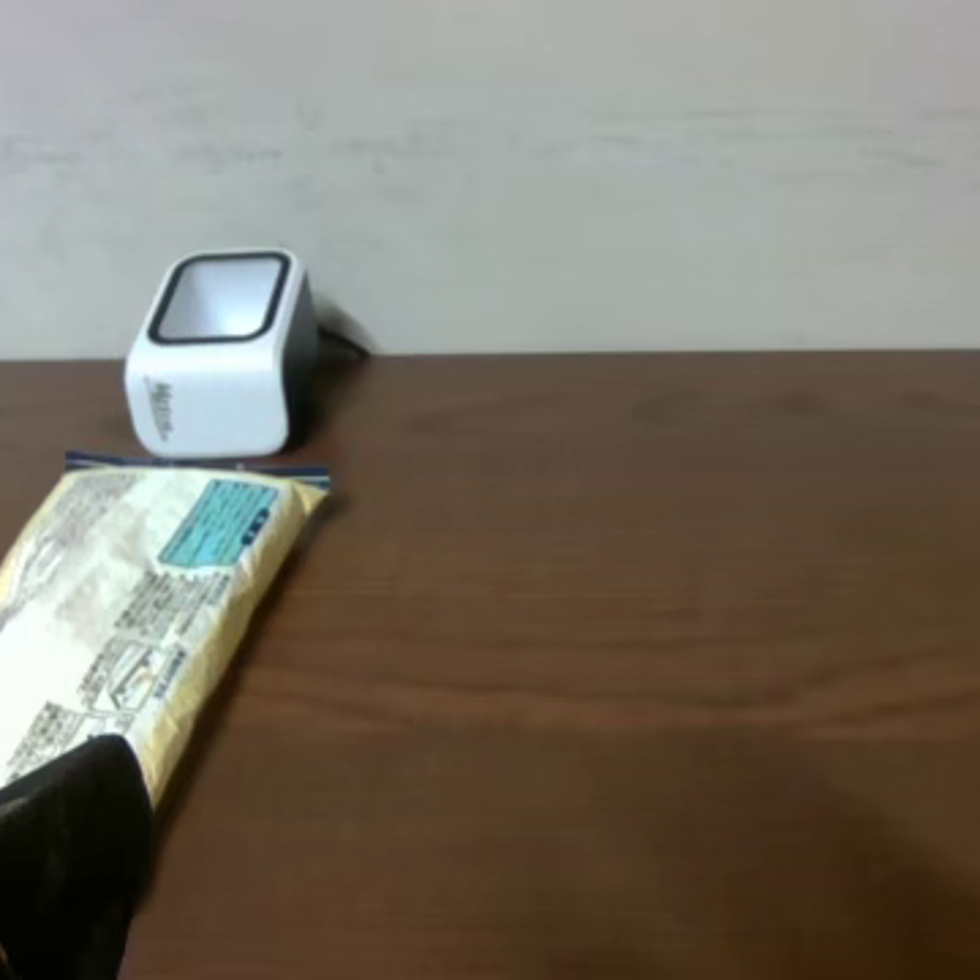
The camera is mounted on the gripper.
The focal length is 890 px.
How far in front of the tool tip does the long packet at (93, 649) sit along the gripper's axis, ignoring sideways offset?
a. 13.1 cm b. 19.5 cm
b

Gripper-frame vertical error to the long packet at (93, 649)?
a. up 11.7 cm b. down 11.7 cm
b

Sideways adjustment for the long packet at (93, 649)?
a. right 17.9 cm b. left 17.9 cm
b

